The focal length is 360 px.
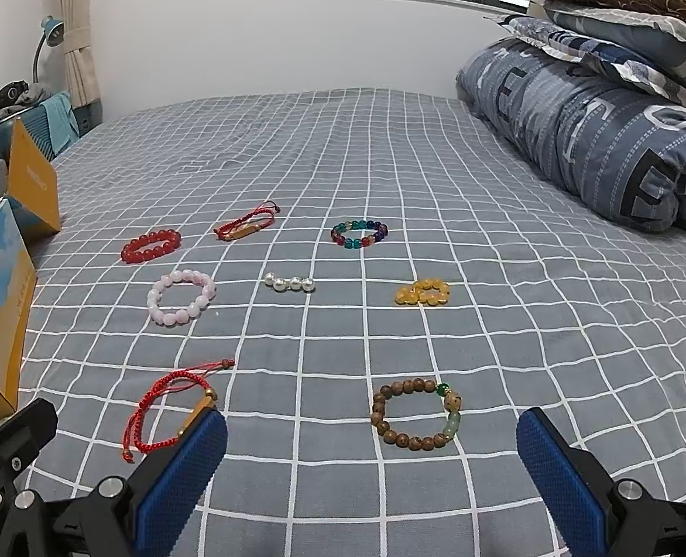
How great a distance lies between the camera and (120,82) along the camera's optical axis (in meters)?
1.105

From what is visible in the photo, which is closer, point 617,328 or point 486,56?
point 617,328

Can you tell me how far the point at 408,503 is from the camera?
0.537 feet

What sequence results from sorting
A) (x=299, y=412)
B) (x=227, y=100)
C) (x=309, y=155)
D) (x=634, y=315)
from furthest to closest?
(x=227, y=100) > (x=309, y=155) > (x=634, y=315) > (x=299, y=412)

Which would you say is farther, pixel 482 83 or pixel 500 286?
pixel 482 83

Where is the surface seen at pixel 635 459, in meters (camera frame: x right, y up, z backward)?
(0.196, -0.118, -0.159)

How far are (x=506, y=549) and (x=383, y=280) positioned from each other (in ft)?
0.827

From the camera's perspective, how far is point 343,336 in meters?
0.281

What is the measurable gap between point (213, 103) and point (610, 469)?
1365 millimetres

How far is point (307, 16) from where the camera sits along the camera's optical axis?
1000 millimetres

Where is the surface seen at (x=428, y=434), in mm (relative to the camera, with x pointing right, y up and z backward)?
(53, -97, -206)

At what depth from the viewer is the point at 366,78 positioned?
112.6 cm

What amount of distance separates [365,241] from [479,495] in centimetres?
28.6

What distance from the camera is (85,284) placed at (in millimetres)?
343

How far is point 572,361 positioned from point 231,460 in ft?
0.871

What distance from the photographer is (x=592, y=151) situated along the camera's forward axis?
472 millimetres

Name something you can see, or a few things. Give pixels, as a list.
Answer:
- red cord bracelet (169, 413)
- brown wooden bead bracelet (418, 412)

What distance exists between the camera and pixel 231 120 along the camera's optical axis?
993 mm
